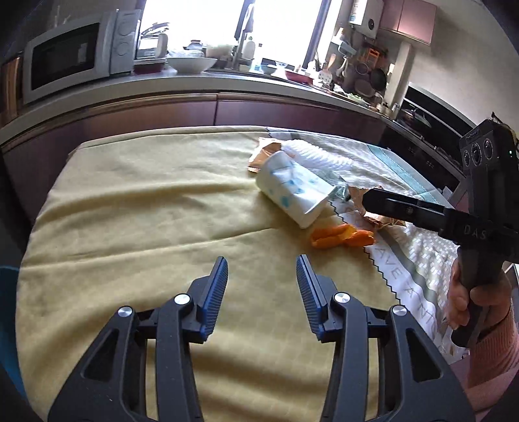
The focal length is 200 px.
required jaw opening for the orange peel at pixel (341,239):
23 mm
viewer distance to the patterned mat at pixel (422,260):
215 mm
